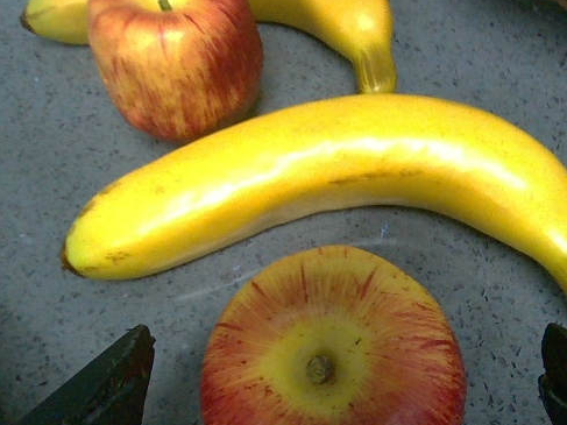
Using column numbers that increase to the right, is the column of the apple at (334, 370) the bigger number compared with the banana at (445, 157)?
no
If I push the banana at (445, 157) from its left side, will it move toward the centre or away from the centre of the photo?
away from the centre
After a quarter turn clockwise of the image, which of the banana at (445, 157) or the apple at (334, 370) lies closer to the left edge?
the apple
